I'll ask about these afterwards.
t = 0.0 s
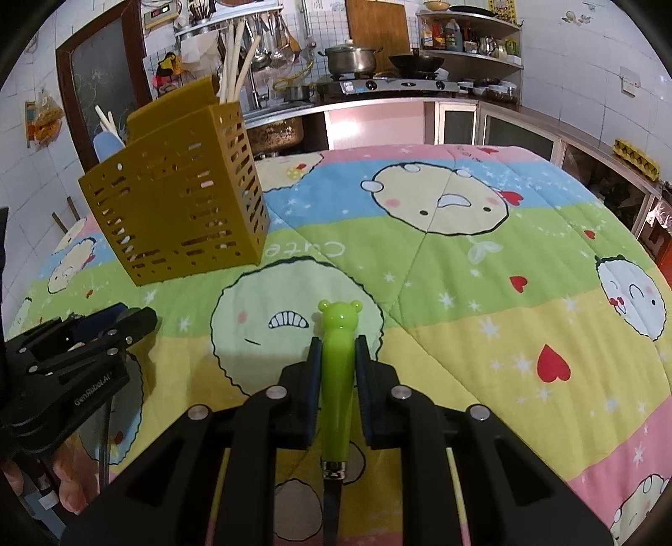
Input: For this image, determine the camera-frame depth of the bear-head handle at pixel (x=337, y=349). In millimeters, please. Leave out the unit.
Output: 115
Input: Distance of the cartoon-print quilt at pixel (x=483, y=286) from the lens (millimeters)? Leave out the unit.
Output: 153
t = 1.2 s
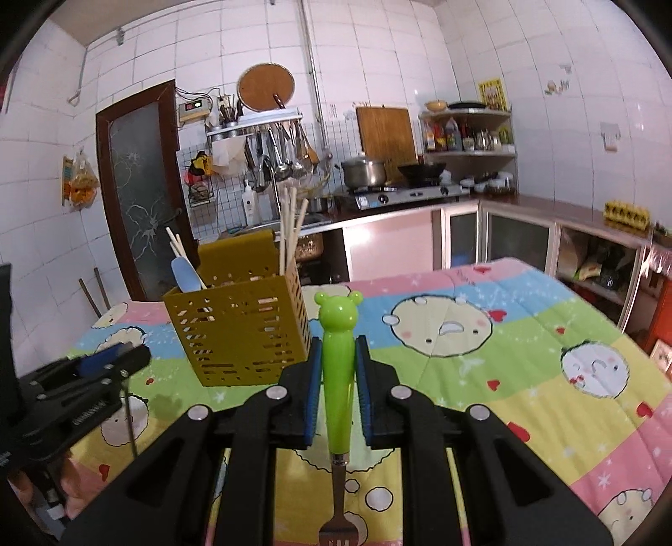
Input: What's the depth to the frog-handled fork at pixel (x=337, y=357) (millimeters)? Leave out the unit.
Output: 115
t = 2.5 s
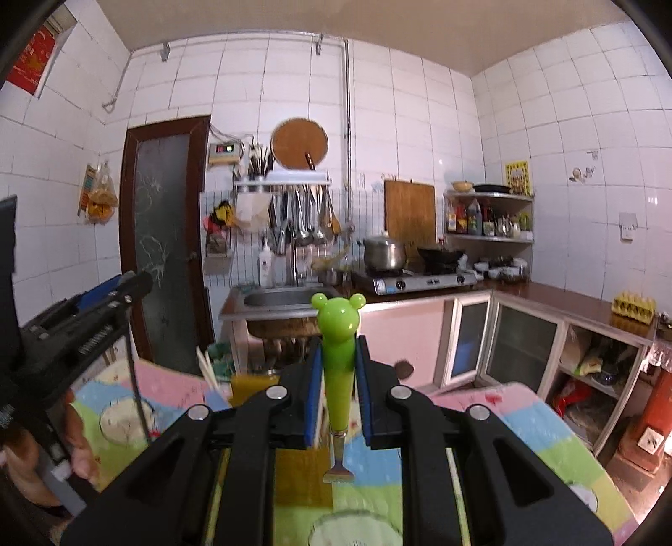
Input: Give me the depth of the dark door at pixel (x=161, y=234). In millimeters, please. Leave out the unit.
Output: 1366
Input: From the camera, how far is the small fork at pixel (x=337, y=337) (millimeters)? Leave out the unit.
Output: 119
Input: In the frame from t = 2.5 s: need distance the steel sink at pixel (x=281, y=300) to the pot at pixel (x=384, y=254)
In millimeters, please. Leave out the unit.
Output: 584
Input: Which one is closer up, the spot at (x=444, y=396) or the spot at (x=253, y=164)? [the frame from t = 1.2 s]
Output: spot at (x=444, y=396)
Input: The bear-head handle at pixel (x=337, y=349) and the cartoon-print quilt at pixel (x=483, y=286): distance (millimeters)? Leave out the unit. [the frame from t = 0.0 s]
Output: 108
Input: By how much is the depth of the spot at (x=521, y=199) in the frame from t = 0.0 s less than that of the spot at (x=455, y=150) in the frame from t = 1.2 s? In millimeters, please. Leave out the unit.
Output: 1398
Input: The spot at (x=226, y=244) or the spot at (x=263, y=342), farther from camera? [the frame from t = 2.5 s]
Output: spot at (x=263, y=342)
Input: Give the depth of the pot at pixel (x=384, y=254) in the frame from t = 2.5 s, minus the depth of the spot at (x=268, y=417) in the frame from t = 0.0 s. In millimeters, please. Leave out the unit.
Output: 1288
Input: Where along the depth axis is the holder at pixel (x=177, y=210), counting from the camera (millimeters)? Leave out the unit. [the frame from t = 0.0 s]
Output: 167
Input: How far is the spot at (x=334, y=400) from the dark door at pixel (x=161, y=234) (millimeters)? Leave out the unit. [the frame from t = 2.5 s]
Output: 1704
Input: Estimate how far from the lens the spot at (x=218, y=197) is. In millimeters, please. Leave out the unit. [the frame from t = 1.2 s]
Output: 1433
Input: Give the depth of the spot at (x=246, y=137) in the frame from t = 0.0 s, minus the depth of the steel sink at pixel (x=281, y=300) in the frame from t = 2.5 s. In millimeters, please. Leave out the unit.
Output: -1040
